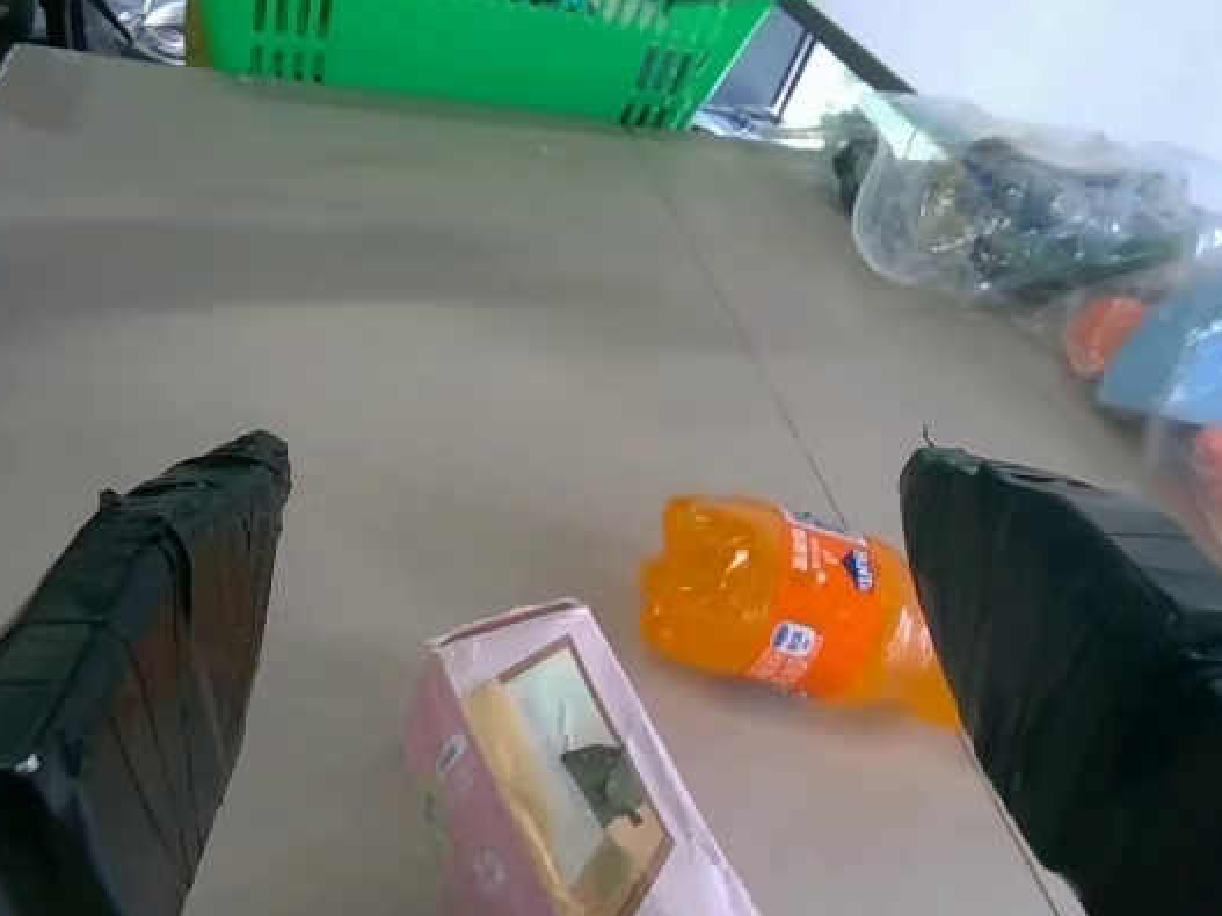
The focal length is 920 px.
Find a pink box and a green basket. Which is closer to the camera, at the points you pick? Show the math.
Pink box: pixel (580, 852), depth ≈ 21.3 cm
Green basket: pixel (316, 5), depth ≈ 54.8 cm
Compare the depths: 21.3 < 54.8
Closer: pink box
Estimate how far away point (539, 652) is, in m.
0.251
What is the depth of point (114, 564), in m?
0.068
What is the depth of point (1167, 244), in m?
0.538
